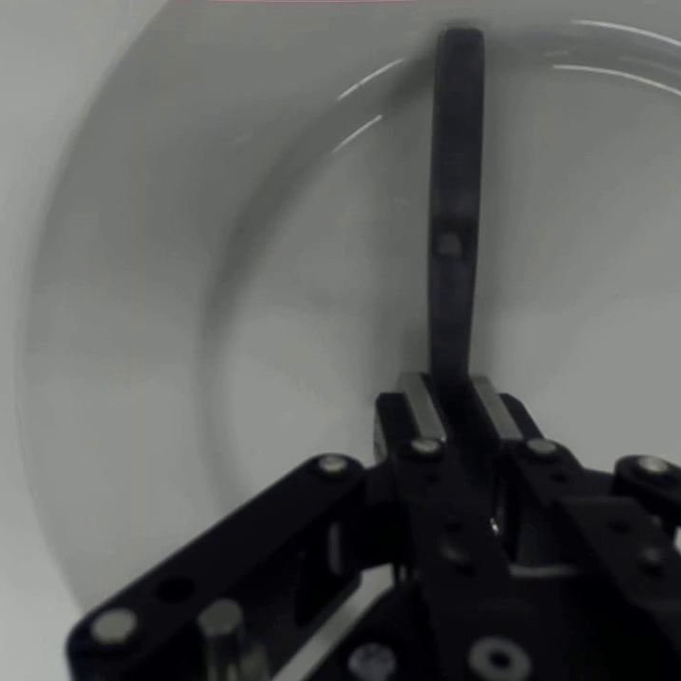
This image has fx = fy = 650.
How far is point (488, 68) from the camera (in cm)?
15.5
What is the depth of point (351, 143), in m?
0.158
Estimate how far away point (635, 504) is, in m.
0.099
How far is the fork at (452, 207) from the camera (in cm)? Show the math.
Actual span ≈ 1.1 cm
Endpoints: (429, 206), (478, 209)
Apparent span = √((478 − 429)² + (209 − 206)²) = 49 px
Distance = focal length × actual span / apparent span = 650 × 1.1 / 49 = 14.6 cm
